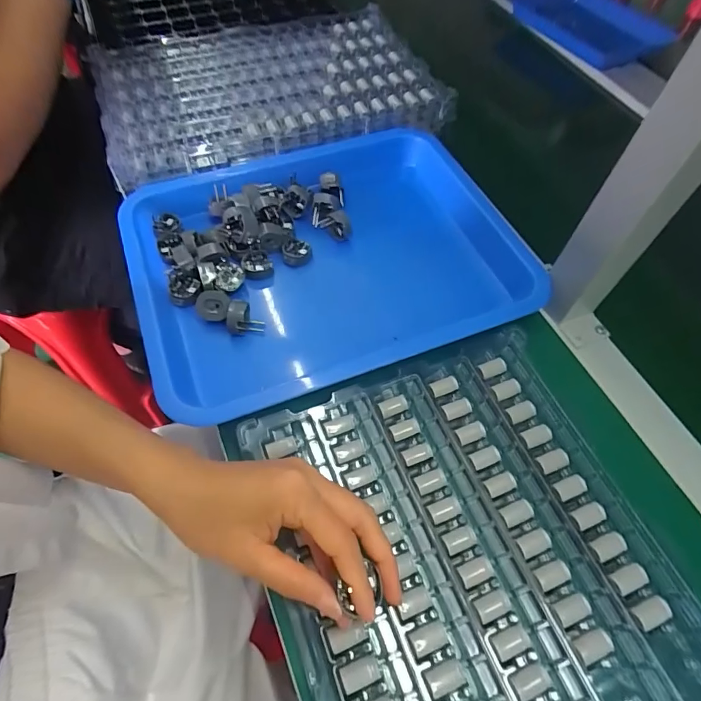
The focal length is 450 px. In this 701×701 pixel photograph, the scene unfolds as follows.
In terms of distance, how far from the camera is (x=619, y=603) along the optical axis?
27.0 cm

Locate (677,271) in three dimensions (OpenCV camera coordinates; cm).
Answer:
(40.1, -9.7, 55.1)

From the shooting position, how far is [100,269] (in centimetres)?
64.6

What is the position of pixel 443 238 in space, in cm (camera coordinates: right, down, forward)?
(10.3, -12.4, 49.7)

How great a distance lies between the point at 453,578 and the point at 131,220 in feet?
1.323

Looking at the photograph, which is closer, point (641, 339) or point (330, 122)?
point (330, 122)

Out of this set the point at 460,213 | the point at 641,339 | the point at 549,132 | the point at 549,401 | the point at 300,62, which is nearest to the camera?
the point at 549,401

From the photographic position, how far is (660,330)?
0.595m

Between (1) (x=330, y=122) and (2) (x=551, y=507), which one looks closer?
(2) (x=551, y=507)

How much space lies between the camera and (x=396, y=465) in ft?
1.023

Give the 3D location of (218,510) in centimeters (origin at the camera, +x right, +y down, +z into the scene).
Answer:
(-7.0, 8.5, 23.9)

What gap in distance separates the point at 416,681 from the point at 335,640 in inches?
1.93

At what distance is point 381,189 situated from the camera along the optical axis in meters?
0.510

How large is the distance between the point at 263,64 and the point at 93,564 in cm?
56.1

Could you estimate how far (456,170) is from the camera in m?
0.474

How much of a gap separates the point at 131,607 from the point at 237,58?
605 mm

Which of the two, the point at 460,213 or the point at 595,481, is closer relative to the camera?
the point at 595,481

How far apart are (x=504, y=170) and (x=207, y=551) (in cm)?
120.7

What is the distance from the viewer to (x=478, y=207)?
435 millimetres

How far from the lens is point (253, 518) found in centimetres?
23.3

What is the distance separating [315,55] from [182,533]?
57.0 cm

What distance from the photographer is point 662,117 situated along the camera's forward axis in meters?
0.264

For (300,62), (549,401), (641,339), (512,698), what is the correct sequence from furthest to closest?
(641,339)
(300,62)
(549,401)
(512,698)
